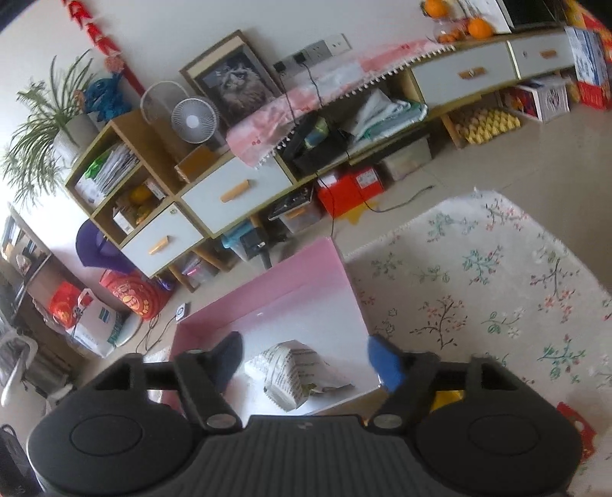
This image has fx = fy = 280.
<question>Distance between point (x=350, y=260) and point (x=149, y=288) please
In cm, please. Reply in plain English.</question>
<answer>125.8 cm or so.</answer>
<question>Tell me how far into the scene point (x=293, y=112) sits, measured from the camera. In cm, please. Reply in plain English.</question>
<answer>It's about 80.2 cm away.</answer>
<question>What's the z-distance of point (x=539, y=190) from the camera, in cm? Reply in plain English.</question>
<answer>It's roughly 60.6 cm from the lens.</answer>
